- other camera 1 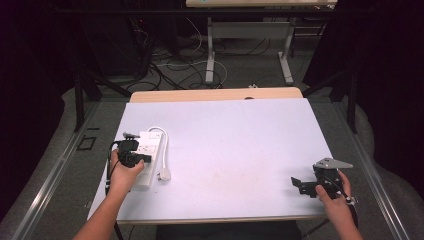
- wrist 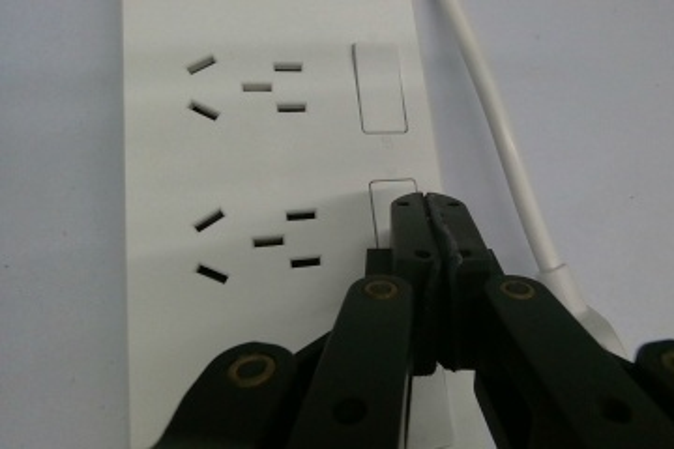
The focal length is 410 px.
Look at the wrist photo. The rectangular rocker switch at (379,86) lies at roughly five inches from the camera.
